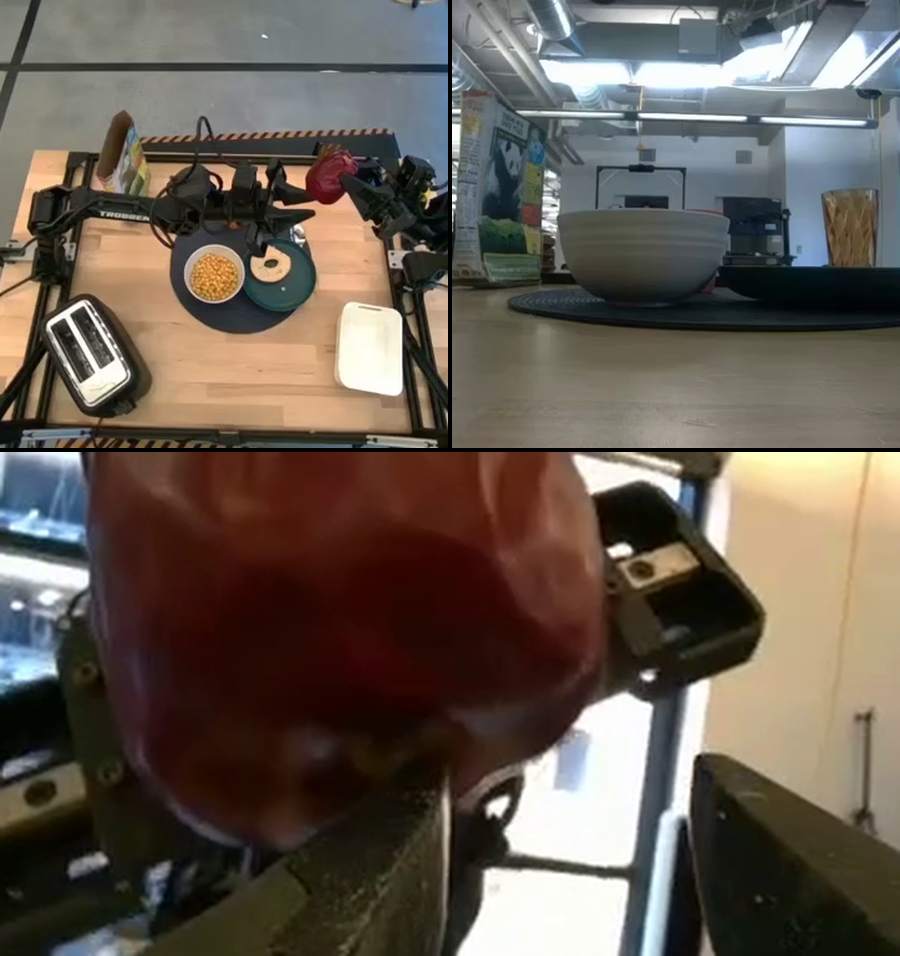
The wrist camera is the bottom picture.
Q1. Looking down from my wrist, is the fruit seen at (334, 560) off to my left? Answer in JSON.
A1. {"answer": true}

